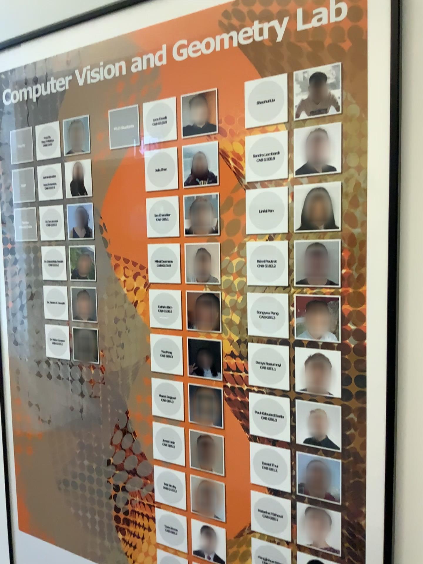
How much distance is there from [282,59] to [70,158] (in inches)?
19.3

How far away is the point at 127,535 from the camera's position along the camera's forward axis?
99 cm

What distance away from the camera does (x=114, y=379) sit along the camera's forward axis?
98 cm

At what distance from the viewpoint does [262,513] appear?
2.73 ft

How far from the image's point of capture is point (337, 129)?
72 centimetres

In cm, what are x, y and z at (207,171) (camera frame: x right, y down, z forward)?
(-1, -18, 83)

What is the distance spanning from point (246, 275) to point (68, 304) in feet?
1.45

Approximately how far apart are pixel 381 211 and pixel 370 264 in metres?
0.08

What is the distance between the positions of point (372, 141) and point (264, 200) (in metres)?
0.19

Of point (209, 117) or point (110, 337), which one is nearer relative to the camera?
point (209, 117)

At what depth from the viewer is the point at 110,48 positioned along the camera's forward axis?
929 millimetres

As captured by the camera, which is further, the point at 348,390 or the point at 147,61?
the point at 147,61

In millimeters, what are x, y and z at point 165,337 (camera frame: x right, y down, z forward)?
(-87, 118, 905)

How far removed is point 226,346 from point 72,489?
1.79ft

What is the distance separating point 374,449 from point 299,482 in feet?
0.48

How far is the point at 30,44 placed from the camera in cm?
105

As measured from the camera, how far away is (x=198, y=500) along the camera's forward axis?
894 mm

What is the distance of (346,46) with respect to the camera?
2.31 ft

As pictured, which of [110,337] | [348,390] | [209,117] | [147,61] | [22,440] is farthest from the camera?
[22,440]

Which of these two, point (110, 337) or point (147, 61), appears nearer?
point (147, 61)

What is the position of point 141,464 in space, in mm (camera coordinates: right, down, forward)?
(-142, 385, 958)

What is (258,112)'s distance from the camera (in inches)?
30.8

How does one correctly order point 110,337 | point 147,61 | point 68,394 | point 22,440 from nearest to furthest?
1. point 147,61
2. point 110,337
3. point 68,394
4. point 22,440
